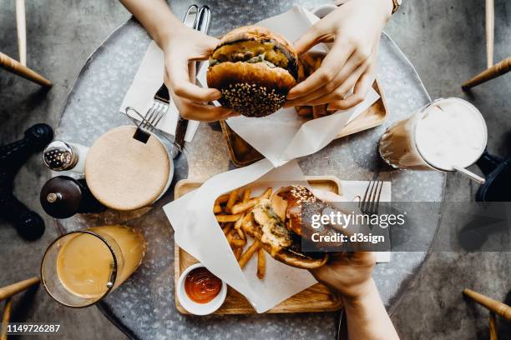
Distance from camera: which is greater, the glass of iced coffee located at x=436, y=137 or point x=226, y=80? The glass of iced coffee located at x=436, y=137.
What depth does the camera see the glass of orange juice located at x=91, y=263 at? 58 centimetres.
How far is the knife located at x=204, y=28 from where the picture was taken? 60 centimetres.
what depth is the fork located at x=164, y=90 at 60 centimetres.
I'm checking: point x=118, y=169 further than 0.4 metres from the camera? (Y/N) Y.
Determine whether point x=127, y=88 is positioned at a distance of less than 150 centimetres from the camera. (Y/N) Y.
